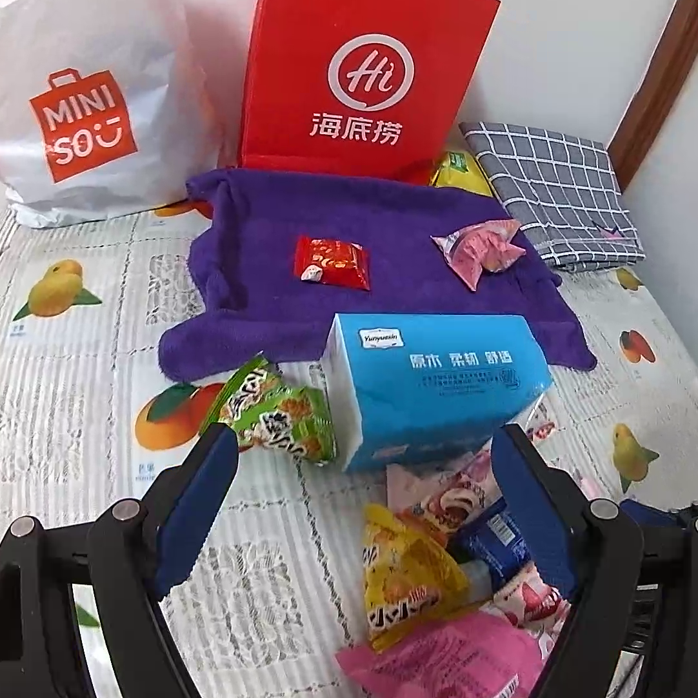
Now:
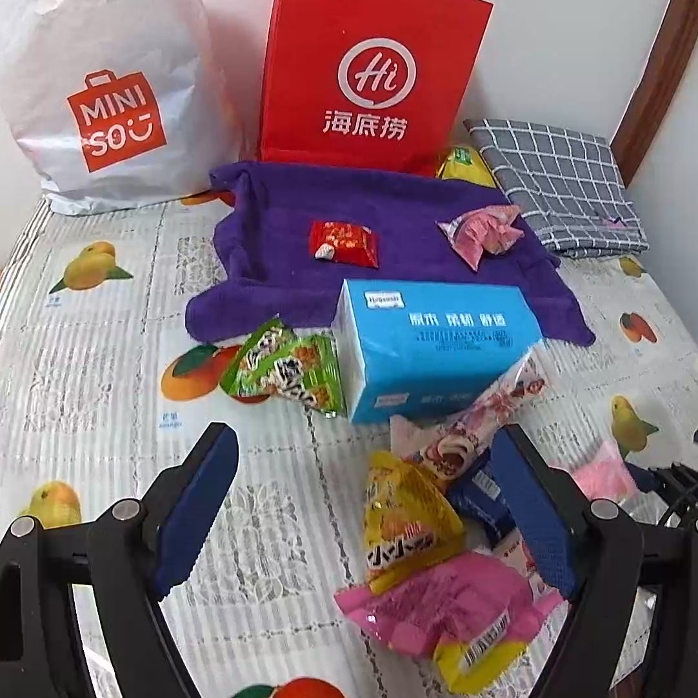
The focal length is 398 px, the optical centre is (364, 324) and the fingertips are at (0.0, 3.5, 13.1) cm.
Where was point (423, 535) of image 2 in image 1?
[429, 598]
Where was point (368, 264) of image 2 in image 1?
[359, 286]
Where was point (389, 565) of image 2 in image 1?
[393, 626]
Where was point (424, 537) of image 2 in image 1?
[429, 599]
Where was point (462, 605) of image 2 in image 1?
[471, 672]
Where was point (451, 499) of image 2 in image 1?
[455, 552]
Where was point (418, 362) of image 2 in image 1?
[418, 408]
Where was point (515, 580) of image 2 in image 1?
[525, 642]
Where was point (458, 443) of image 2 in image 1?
[462, 497]
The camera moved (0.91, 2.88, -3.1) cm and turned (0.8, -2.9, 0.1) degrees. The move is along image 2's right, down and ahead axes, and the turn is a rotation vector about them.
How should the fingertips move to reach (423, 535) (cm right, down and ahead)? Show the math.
Match in image 1: (429, 598)
Lens distortion: too large to triangulate
Depth ~ 19.9 cm
Right of the camera ~ 3.3 cm
Down from the camera ~ 11.8 cm
Offset = (right, down, depth) - fingertips = (3.3, 11.8, 19.9) - (0.0, 3.5, 13.1) = (3.3, 8.3, 6.8) cm
Between the fingers? no
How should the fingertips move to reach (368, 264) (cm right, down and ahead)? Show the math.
Match in image 1: (359, 286)
Lens distortion: small
Corrected for the turn = (359, 286) rotated by (-0.8, 2.9, -0.1) degrees = (379, 292)
Shift in y = 292 - 264 = 28 px
Pixels from centre = 292 - 324 = -32 px
Depth = (focal length * move down - pixels from centre * move ahead) / shift = (398 * 2.88 - (-32) * (-3.1)) / 28 = (1146.24 - 99.2) / 28 = 1047.04 / 28 = 37.4 cm
Right of the camera = (x - centre x) * depth / focal length = (368 - 364) * 37.4 / 398 = 0.4 cm
Down from the camera = (y - centre y) * depth / focal length = (264 - 324) * 37.4 / 398 = -5.6 cm
Offset = (right, down, depth) - fingertips = (0.4, -5.6, 37.4) - (0.0, 3.5, 13.1) = (0.4, -9.1, 24.3) cm
Between the fingers? no
